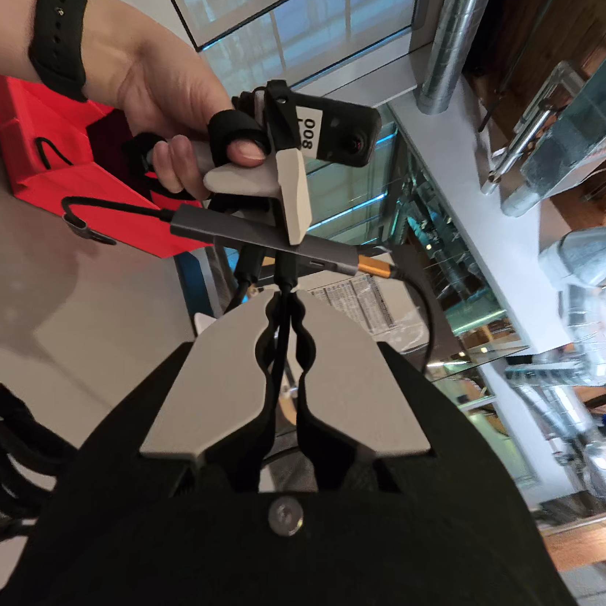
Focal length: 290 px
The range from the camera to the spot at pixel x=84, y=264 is 35.9cm.
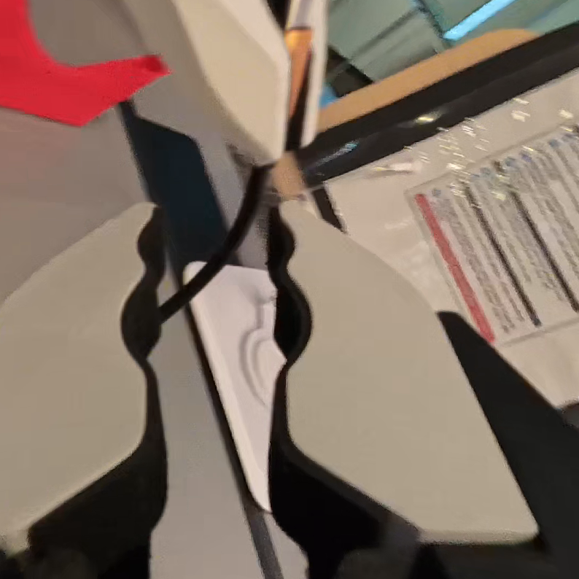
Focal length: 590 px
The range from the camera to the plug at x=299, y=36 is 12.4cm.
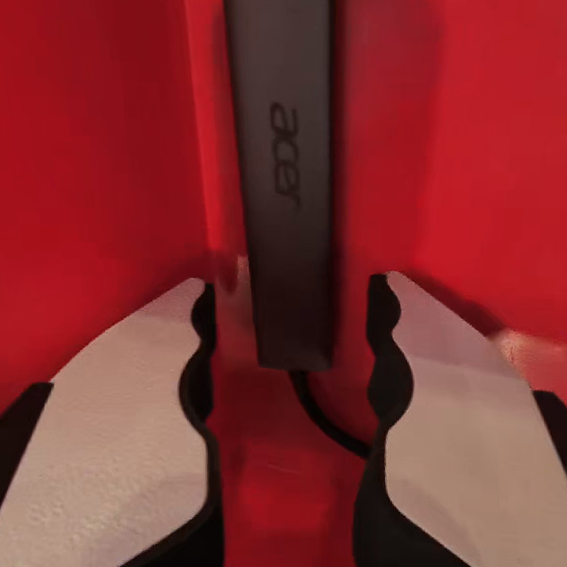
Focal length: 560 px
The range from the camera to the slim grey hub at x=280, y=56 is 11.5cm.
